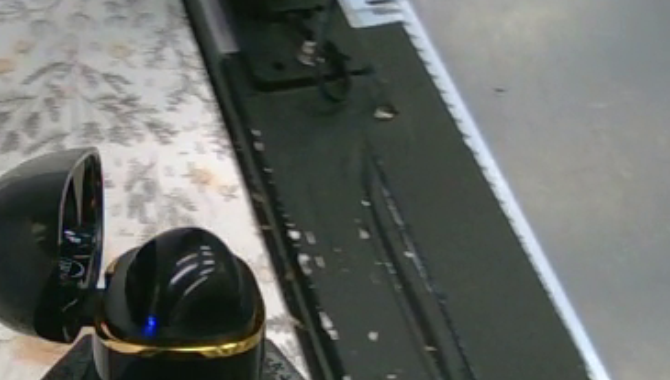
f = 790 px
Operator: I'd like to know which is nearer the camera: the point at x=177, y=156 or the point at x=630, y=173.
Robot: point at x=177, y=156
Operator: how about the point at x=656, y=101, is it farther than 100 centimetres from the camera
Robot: No.
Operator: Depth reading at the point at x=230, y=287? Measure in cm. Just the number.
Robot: 9.8
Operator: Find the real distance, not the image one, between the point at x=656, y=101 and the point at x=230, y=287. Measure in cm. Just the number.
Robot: 47.8
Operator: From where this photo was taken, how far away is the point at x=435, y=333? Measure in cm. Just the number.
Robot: 39.5
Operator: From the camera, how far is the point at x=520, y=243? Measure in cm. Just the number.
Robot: 43.5
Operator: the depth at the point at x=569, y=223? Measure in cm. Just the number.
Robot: 45.4
